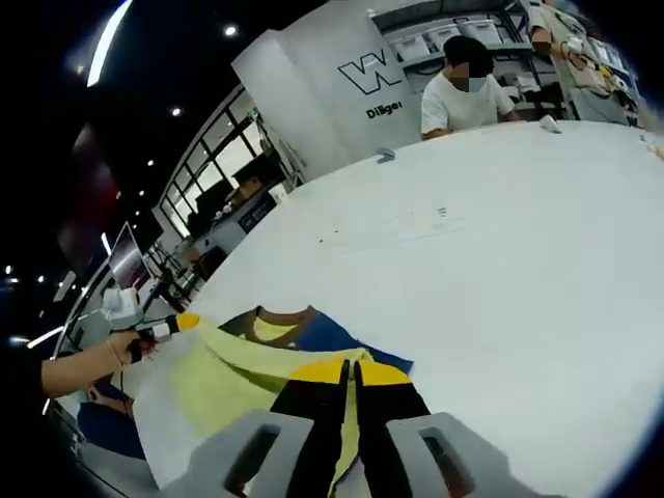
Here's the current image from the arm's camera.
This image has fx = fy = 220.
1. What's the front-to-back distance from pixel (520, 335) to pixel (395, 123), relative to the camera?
1.953 meters
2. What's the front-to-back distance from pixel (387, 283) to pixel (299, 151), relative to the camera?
2.111 meters
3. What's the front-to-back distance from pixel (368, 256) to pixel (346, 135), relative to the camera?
1.944 meters
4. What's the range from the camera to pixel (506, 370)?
0.112 meters
